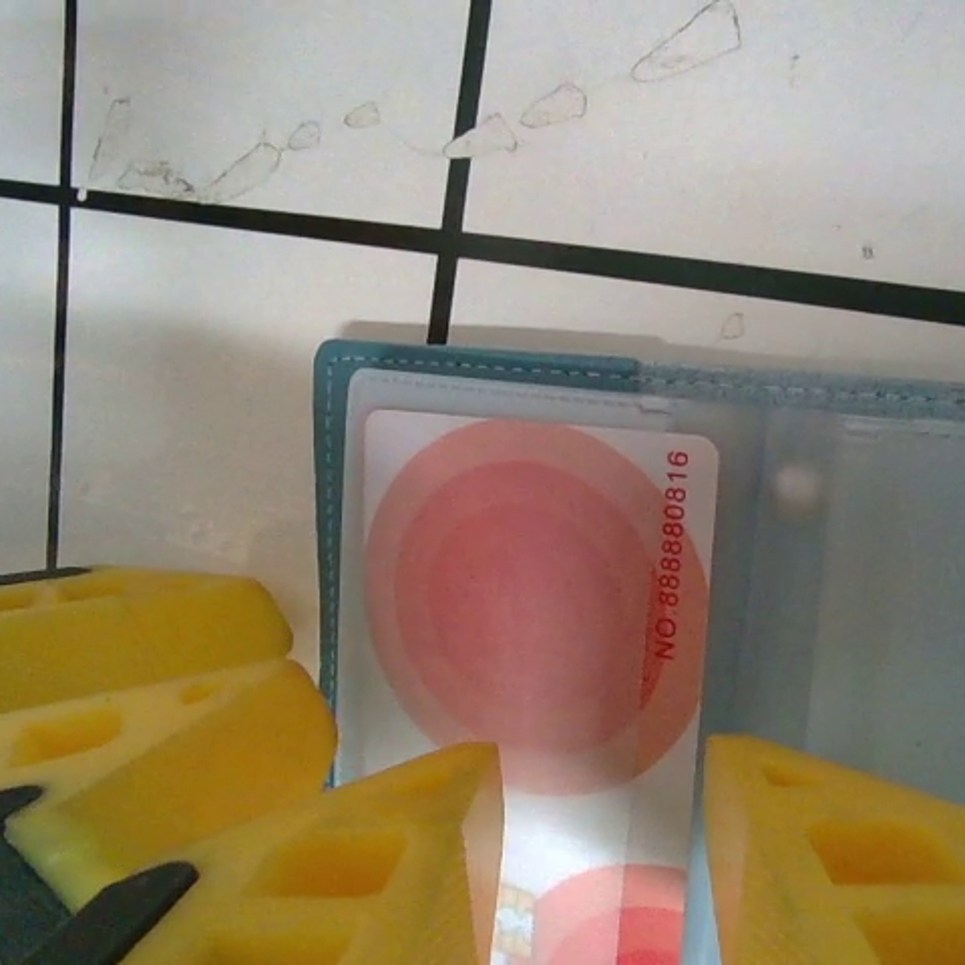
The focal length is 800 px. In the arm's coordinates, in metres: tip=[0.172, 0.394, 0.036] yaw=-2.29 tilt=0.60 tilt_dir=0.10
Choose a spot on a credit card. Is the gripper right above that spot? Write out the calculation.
Credit card: at (523, 604)
Going straight down, the gripper lands at: (643, 745)
Error right in the picture ≈ -0.017 m
Error up in the picture ≈ 0.018 m
Picture right, in the arm's axes = (cos(yaw), sin(yaw)) = (cos(-2.29), sin(-2.29)) = (-0.659, -0.752)
Picture up, in the arm's axes = (-sin(yaw), cos(yaw)) = (0.752, -0.659)
Move = error right · picture right + error up · picture up = -0.017 · (-0.659, -0.752) + 0.018 · (0.752, -0.659) = (0.025, 0.001) m
Target = tip + move = (0.172, 0.394) + (0.025, 0.001) = (0.197, 0.395) m
Length of the move = √(0.025² + 0.001²) = 0.025 m
Lined up (within 0.02 m)? 0.025 ≥ 0.02, so no
